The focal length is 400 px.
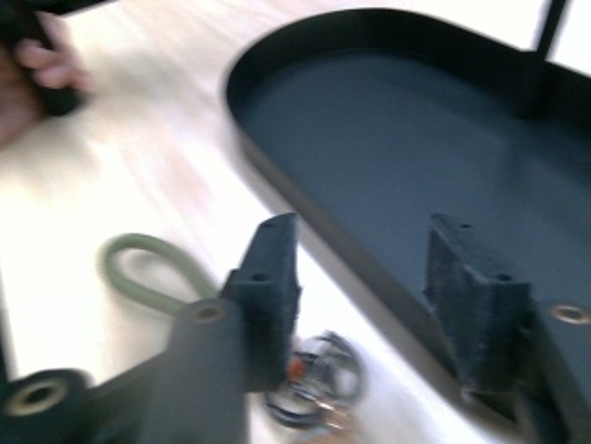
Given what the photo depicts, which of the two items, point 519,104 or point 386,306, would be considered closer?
point 386,306

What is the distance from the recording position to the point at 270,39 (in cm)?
27.0

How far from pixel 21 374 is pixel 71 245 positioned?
6.5 centimetres

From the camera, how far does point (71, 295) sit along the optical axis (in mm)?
191

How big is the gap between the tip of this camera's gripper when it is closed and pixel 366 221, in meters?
0.082

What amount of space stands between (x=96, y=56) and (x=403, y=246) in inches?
12.24

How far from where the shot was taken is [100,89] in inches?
12.19

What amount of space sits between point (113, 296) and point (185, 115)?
0.135 metres

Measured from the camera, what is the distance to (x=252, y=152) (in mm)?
214

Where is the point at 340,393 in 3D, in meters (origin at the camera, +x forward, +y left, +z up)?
(0.144, -0.017, -0.062)

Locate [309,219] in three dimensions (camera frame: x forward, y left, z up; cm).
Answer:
(18.9, -0.7, 0.1)

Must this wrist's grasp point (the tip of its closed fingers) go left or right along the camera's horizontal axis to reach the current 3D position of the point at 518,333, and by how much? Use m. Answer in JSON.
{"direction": "right", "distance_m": 0.022}

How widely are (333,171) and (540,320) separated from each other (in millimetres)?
159

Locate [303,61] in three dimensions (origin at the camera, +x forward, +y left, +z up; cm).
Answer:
(28.8, -0.6, 11.5)

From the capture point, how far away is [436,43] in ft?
0.835

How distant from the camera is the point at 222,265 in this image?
189mm

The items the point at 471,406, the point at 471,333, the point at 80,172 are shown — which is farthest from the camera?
the point at 80,172

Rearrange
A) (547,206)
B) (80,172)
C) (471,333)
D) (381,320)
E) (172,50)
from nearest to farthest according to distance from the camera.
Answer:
(471,333)
(381,320)
(547,206)
(80,172)
(172,50)

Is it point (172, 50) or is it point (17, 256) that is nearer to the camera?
point (17, 256)

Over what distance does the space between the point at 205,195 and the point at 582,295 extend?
0.182 m

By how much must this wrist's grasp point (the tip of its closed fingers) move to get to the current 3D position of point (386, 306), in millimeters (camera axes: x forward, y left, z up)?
(48, -19, -27)

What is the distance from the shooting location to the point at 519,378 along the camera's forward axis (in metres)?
0.069

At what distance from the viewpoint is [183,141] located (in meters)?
0.255

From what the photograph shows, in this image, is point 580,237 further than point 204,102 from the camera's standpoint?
No

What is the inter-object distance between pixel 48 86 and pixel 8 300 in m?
0.149

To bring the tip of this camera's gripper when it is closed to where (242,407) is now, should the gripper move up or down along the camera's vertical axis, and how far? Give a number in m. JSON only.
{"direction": "down", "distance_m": 0.017}

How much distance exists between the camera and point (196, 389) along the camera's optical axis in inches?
2.13
